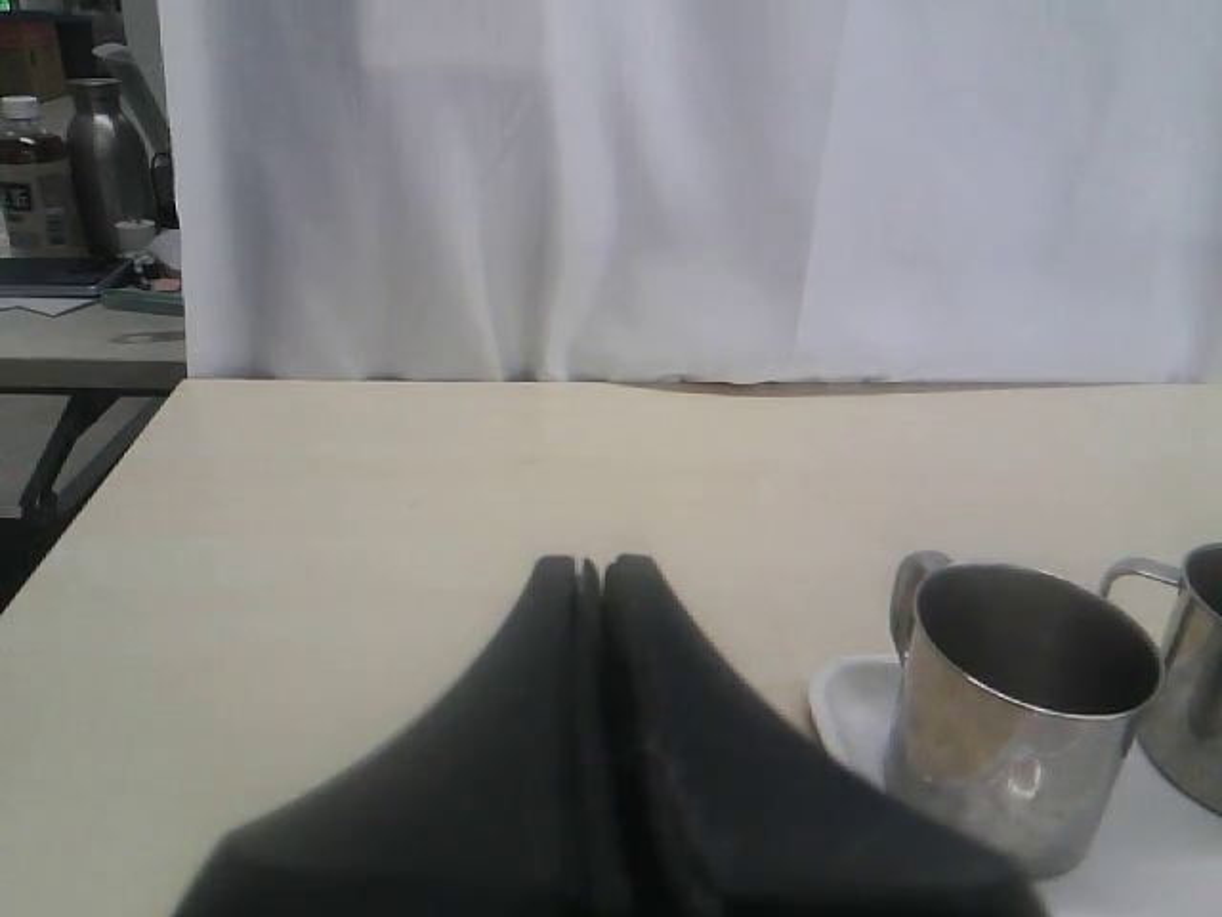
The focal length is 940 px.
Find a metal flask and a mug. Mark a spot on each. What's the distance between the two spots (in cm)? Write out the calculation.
Metal flask: pixel (107, 151), depth ~ 94.0 cm
Mug: pixel (1028, 673), depth ~ 36.3 cm
Gap across the image ~ 74.7 cm
Depth gap = 94.0 - 36.3 = 57.7 cm
Straight-line distance = sqrt(gap across the image**2 + depth gap**2) = sqrt(74.7**2 + 57.7**2) = 94.4 cm
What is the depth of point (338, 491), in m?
0.55
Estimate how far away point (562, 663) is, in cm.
8.8
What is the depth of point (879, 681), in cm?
41.6
